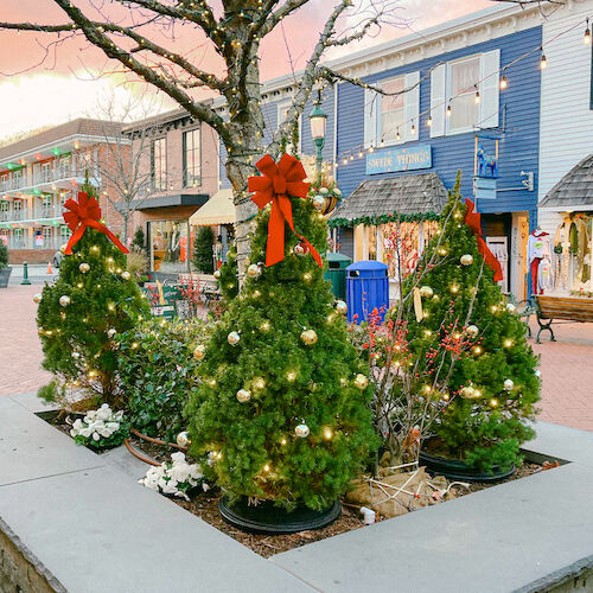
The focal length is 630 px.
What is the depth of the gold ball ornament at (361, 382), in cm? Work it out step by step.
Edge pixels: (361, 373), (361, 389)
Actual span ≈ 8.8 cm
Apparent span = 389 - 373 = 16 px
Distance = focal length · actual span / apparent span = 630 · 8.8 / 16 = 346.5 cm
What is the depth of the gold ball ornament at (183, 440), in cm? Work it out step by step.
Edge pixels: (183, 430), (183, 448)
Actual span ≈ 9.8 cm
Apparent span = 448 - 430 = 18 px
Distance = focal length · actual span / apparent span = 630 · 9.8 / 18 = 343.0 cm
